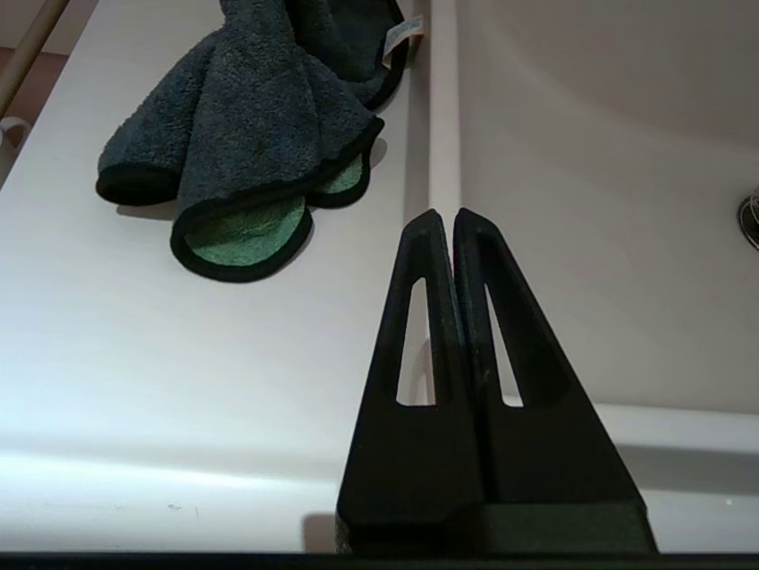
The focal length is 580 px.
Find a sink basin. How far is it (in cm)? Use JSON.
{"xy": [648, 101], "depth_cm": 47.2}
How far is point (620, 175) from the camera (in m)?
0.444
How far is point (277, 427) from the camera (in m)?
0.269
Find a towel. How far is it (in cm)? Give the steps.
Location: (242, 141)
Edge pixels: (195, 45), (368, 173)
Span in the image = √((368 - 195)² + (173 - 45)²) = 215 px
Actual span ≈ 11.8 cm
Distance from the camera = focal length · actual span / span in the image = 580 · 11.8 / 215 = 31.8 cm
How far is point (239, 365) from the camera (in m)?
0.285
